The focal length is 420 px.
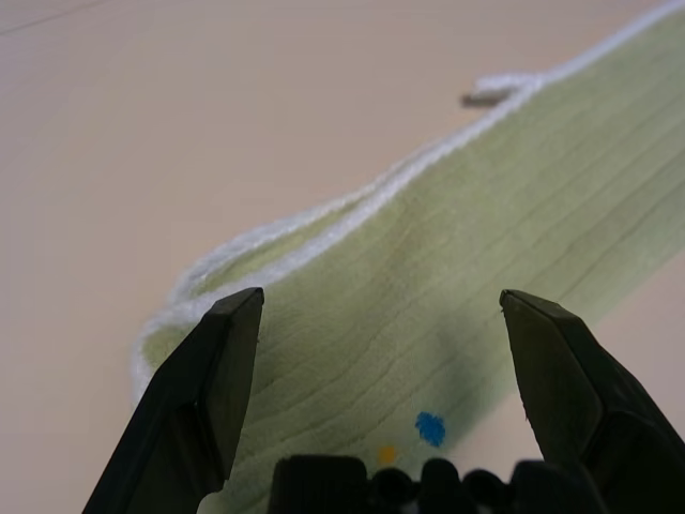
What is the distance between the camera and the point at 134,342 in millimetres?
193

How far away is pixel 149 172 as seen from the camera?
0.781ft

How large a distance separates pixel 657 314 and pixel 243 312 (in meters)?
0.19

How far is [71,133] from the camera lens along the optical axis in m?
0.25

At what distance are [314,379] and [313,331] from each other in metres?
0.02

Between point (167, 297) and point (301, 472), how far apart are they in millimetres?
160

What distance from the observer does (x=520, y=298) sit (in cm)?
11.3

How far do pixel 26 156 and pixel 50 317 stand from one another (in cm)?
11.1

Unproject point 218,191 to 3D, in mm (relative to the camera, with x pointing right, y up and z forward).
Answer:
(-67, 39, 230)

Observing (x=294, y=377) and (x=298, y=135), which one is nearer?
(x=294, y=377)

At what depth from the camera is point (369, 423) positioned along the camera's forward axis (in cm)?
16.9

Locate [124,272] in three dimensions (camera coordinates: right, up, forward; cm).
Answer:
(-10.8, -0.5, 21.0)

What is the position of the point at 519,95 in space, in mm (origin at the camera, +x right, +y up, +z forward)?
(101, 95, 238)

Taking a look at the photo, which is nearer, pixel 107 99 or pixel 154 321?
pixel 154 321

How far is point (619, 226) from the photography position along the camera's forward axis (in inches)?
8.16

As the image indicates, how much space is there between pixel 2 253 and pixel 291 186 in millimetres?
154

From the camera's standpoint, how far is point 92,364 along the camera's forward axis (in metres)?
0.19

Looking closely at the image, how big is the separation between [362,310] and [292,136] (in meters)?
0.12

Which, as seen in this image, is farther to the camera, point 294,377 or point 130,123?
point 130,123

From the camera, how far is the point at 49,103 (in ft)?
0.88

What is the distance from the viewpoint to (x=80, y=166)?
24.2cm
